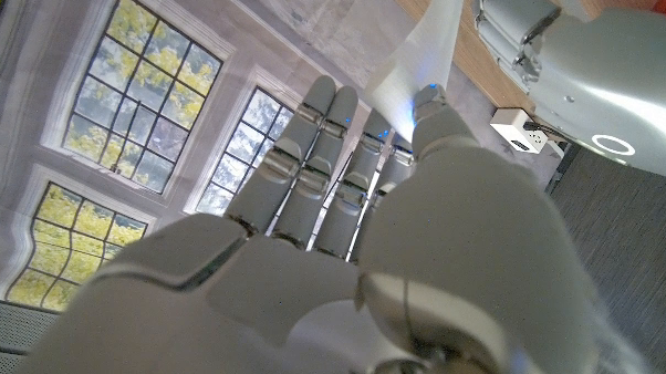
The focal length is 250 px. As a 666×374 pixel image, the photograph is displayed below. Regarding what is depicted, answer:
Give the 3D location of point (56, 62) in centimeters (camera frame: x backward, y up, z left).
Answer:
(-41.3, 18.2, 43.9)

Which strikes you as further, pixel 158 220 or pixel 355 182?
pixel 158 220

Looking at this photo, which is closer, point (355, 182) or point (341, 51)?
point (355, 182)

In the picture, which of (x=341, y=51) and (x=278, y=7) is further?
(x=341, y=51)

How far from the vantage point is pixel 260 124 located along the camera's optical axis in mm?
502

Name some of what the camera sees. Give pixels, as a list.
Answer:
- translucent bandage (425, 44)

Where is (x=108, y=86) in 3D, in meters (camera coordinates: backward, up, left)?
(-0.434, 0.156, 0.378)

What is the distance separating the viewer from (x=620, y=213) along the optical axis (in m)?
1.300

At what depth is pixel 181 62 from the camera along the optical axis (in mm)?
448

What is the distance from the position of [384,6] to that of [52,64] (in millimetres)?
591

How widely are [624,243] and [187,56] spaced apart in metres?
2.012

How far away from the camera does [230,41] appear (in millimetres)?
459

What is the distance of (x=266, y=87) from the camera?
0.489 metres

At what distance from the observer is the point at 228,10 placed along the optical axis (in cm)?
44.9

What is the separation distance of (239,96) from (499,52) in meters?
0.437

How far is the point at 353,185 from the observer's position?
125 mm

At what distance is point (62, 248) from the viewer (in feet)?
1.684

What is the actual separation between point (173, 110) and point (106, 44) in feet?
0.401
